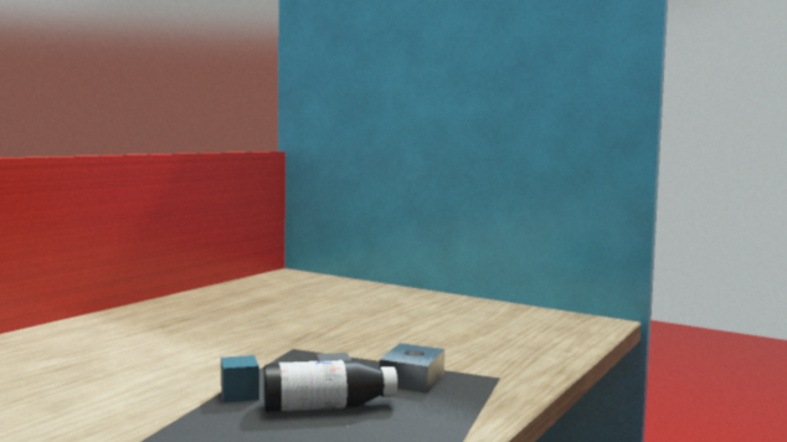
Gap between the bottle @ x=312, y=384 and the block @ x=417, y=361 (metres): 0.03 m
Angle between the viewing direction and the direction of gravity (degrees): 83°
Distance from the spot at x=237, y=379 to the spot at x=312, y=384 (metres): 0.09 m
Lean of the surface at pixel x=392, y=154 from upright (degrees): 0°
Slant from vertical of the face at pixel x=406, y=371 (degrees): 0°
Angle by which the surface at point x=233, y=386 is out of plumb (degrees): 0°
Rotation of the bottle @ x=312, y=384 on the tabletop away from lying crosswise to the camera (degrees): 14°
